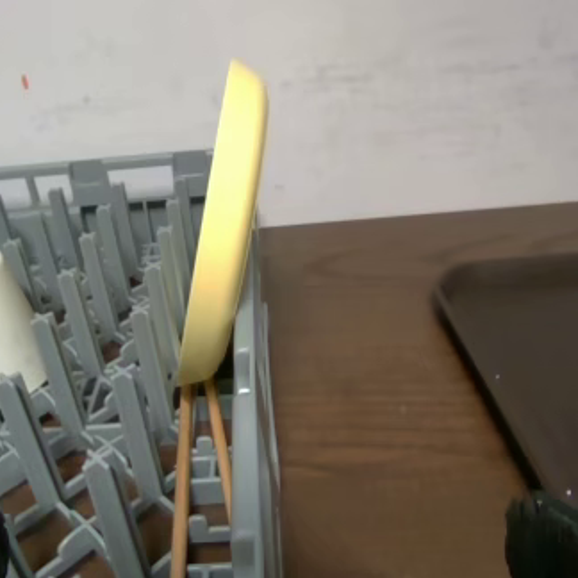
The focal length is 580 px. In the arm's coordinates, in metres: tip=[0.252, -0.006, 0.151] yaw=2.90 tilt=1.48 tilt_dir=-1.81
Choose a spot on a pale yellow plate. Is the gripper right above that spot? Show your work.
Pale yellow plate: pixel (239, 140)
Going straight down, the gripper lands: below the image
Offset right in the image ≈ -0.003 m
Offset up in the image ≈ 0.194 m
Image right, in the arm's axes = (cos(yaw), sin(yaw)) = (cos(2.90), sin(2.90)) = (-0.971, 0.239)
Image up, in the arm's axes = (-sin(yaw), cos(yaw)) = (-0.239, -0.971)
Move = offset right * image right + offset up * image up = -0.003 * (-0.971, 0.239) + 0.194 * (-0.239, -0.971) = (-0.043, -0.189) m
New position = tip + move = (0.252, -0.006) + (-0.043, -0.189) = (0.209, -0.195) m
Distance to move = sqrt((-0.043)^2 + (-0.189)^2) = 0.194 m
Lined up (within 0.02 m)? 0.194 >= 0.02, so no
